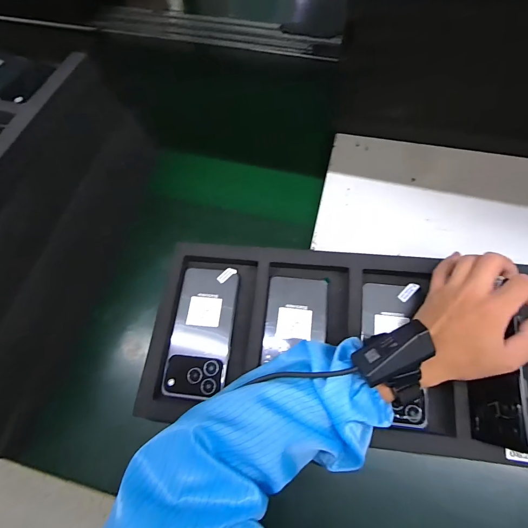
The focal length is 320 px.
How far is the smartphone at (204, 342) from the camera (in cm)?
40.0
